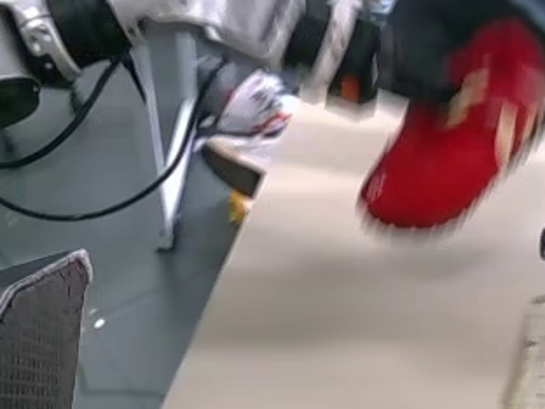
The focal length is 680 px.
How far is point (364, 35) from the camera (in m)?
0.42
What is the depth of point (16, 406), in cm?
7.5
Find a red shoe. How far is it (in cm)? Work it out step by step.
Pixel: (448, 156)
Edges: (386, 224), (541, 46)
Apparent size = sqrt((541 - 386)^2 + (224 - 46)^2) = 236 px
Actual size ≈ 14.3 cm
Depth = focal length * actual size / apparent size = 680 * 14.3 / 236 = 41.2 cm
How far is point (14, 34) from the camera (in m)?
0.40
